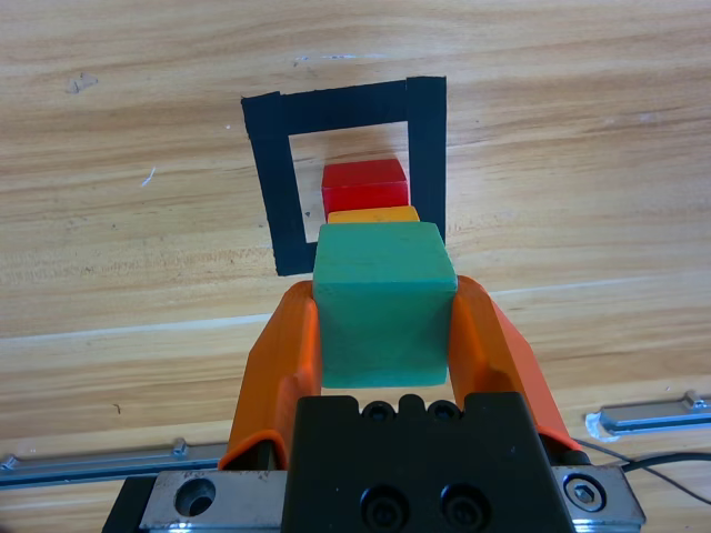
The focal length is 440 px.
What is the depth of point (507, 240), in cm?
26.0
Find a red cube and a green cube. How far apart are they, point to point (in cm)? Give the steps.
Red cube: at (367, 183), depth ≈ 20.0 cm
Green cube: at (383, 277), depth ≈ 12.1 cm
Offset across the image ≈ 4.1 cm
Depth offset = 20.0 - 12.1 = 7.9 cm
Total distance = sqrt(offset across the image^2 + depth offset^2) = sqrt(4.1^2 + 7.9^2) = 8.9 cm
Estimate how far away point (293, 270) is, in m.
0.27
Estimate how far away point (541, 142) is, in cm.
23.2
